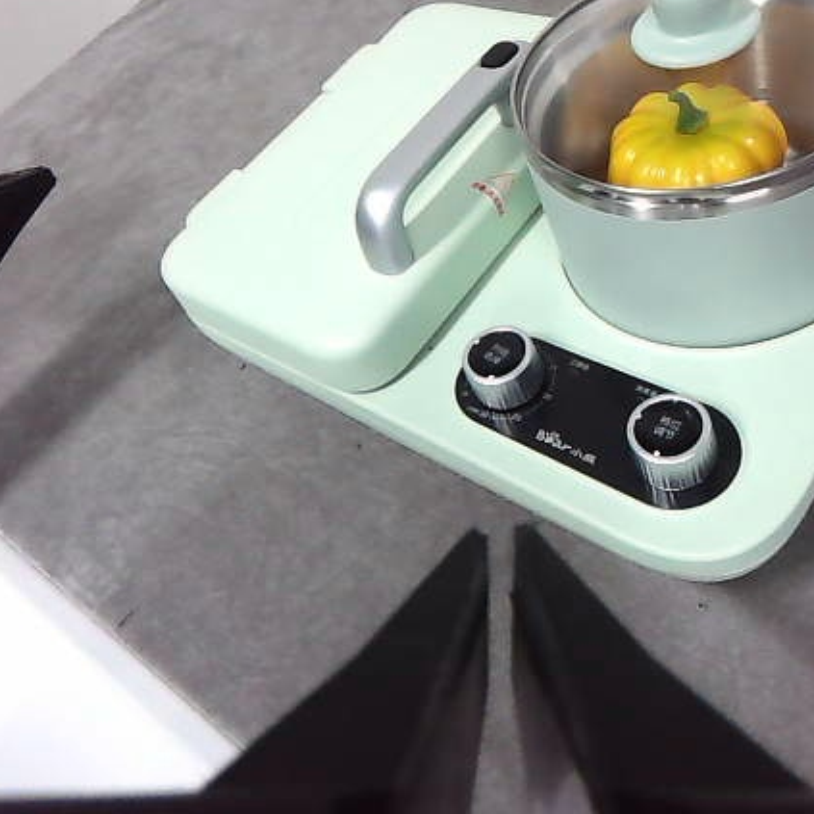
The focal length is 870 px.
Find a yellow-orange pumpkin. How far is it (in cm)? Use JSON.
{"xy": [697, 139], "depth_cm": 36.5}
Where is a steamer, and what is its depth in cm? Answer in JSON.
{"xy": [732, 245], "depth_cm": 32.4}
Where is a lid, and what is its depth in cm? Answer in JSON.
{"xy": [712, 47], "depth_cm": 32.7}
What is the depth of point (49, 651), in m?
0.44
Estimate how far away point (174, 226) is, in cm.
63.6
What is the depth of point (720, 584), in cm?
36.6
